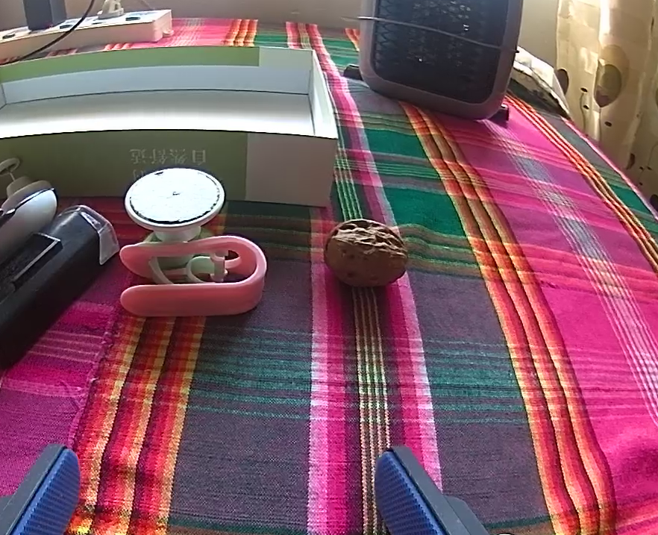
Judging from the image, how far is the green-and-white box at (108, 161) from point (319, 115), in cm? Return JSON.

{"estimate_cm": 11.6}

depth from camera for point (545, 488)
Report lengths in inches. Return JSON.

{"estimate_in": 4.8}

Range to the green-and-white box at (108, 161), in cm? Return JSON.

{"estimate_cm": 18.2}

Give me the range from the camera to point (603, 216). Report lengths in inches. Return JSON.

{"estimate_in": 10.6}

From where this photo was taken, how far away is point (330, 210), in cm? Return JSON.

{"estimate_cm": 20.9}

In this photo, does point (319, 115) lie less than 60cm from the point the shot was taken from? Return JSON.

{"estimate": true}

